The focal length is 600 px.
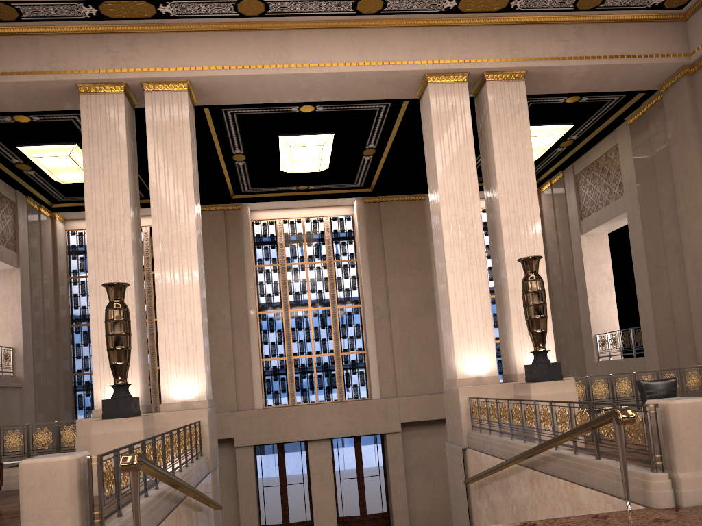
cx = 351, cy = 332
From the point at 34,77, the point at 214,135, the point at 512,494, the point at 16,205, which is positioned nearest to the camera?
the point at 512,494

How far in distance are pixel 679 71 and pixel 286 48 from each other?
7.13 m

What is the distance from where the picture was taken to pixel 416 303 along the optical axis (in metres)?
16.9

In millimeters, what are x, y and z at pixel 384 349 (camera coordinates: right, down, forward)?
(920, 481, 16718)

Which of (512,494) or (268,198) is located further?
(268,198)

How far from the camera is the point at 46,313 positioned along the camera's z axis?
1530 centimetres

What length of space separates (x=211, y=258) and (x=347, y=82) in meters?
7.43

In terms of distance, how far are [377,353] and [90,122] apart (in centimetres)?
937

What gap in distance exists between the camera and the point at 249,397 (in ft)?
53.2

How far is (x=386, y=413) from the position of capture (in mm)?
16186

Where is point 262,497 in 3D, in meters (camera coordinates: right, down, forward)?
(-2.36, 4.44, 16.21)

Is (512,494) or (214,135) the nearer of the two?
(512,494)

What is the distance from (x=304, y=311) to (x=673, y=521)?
13.6m

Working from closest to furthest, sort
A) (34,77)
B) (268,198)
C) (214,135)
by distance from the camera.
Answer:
(34,77) → (214,135) → (268,198)

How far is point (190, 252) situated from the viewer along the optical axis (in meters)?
9.74

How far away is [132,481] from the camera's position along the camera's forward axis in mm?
4291

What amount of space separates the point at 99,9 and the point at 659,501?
10048 mm

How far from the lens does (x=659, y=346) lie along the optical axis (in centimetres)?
1251

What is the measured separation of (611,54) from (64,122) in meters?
10.0

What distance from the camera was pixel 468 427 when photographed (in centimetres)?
961

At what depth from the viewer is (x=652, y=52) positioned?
10686 mm

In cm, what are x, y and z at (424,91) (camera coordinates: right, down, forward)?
(130, -428, 1071)

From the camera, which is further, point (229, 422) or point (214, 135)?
point (229, 422)
